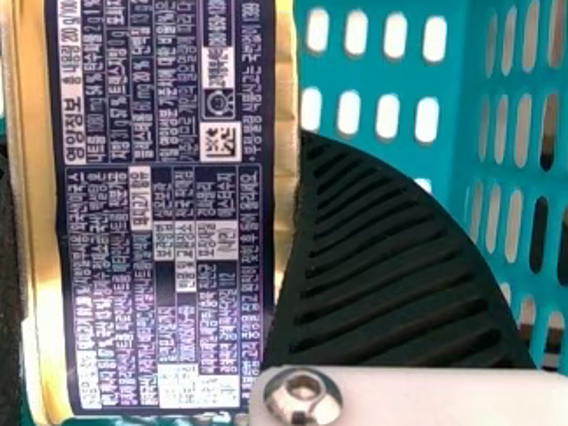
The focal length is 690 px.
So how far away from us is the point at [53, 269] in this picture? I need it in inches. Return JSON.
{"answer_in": 4.5}

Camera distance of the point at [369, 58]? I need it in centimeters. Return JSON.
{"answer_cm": 32.1}

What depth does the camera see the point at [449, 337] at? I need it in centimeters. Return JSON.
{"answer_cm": 8.9}

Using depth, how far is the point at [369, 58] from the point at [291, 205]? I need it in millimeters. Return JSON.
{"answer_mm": 219}

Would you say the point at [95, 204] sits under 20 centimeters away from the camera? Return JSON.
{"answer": true}

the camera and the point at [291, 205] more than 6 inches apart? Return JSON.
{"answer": false}

